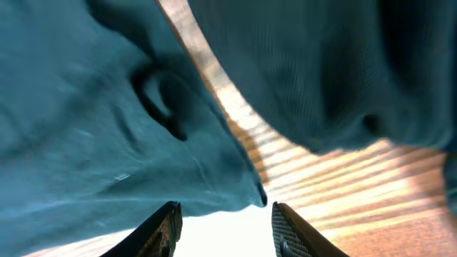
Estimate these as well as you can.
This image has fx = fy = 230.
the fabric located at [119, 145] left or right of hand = left
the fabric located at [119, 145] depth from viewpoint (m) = 0.10
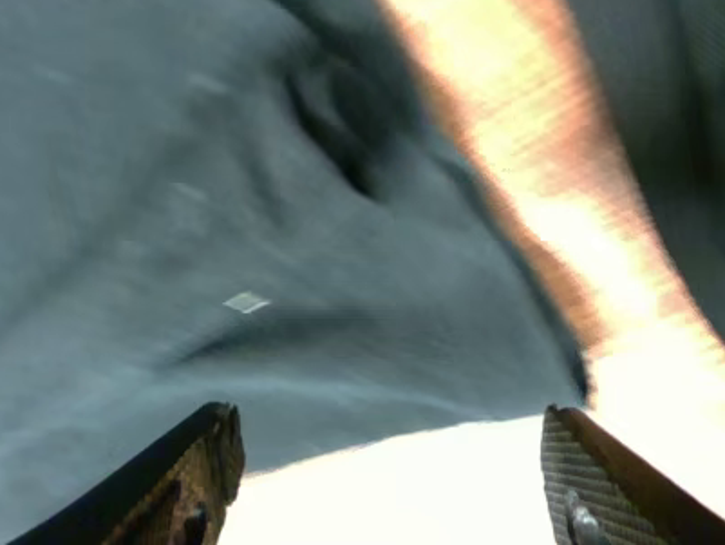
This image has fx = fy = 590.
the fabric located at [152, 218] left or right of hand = left
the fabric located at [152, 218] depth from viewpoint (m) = 0.16
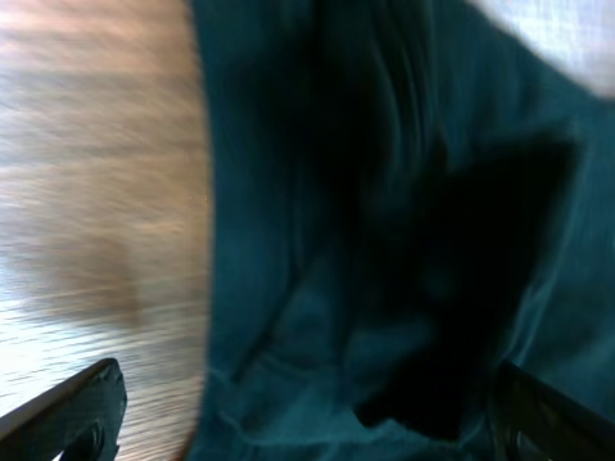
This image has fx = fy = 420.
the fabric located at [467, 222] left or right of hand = right
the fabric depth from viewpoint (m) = 0.12
